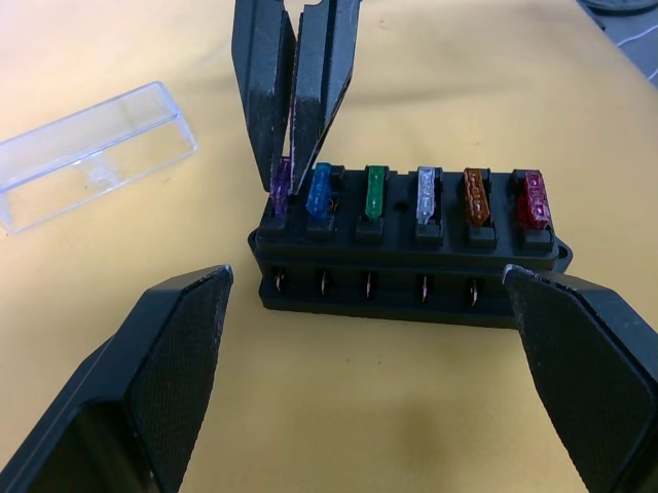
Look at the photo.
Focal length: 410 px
Input: Work out how far the surface at x=494, y=266 is from the camera's viewpoint. Measure in centimetres. Digits only.
Output: 12.0
Input: Seen from the camera, which is farther off, the surface at x=547, y=399 or the surface at x=387, y=184?
Output: surface at x=387, y=184
Input: how about the surface at x=455, y=259, is it farther than 20cm from the camera
(yes/no)
Output: no
